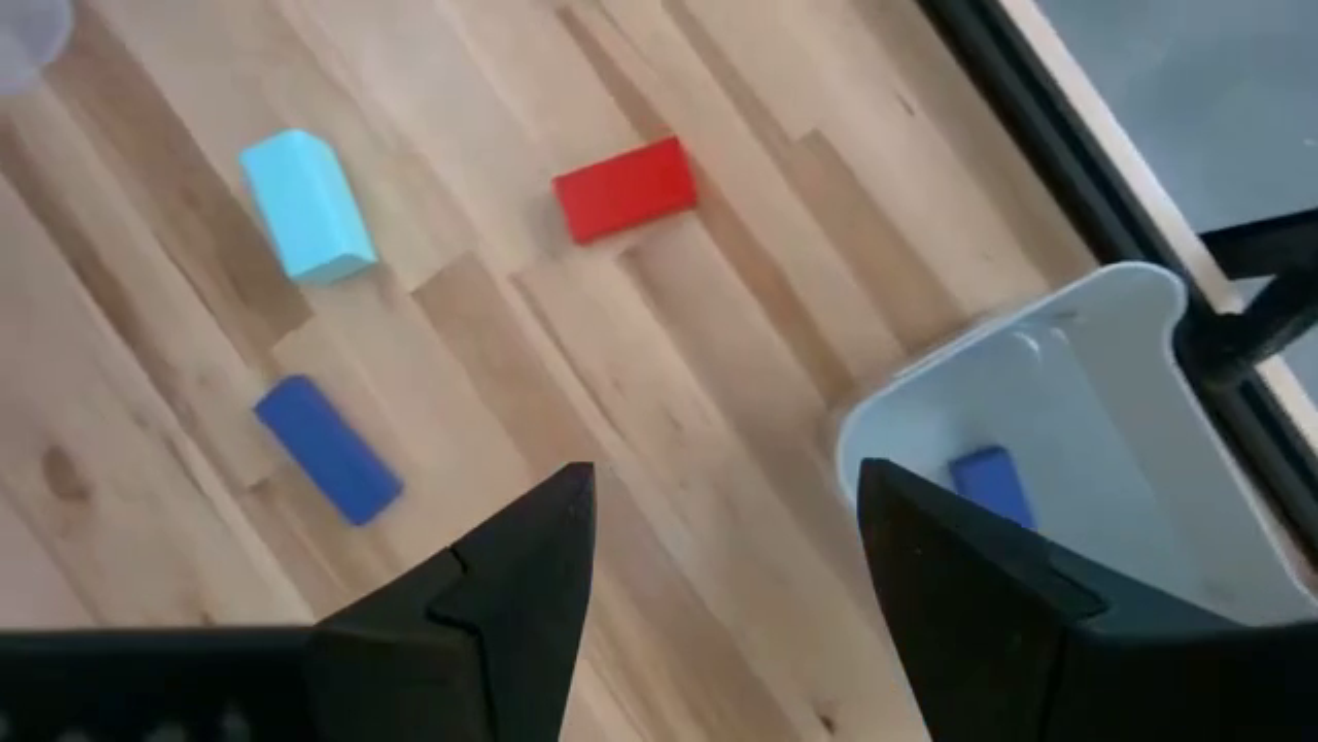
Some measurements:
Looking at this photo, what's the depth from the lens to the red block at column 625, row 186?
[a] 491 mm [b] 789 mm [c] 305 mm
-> [c]
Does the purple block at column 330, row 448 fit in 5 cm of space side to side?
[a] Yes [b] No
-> [a]
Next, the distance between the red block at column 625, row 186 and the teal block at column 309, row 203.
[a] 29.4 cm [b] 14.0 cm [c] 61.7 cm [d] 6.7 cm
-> [b]
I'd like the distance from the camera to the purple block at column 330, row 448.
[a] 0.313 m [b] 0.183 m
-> [a]
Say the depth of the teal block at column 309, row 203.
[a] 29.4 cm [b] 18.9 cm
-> [a]
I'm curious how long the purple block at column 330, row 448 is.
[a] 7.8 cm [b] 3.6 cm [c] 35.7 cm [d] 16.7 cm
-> [a]
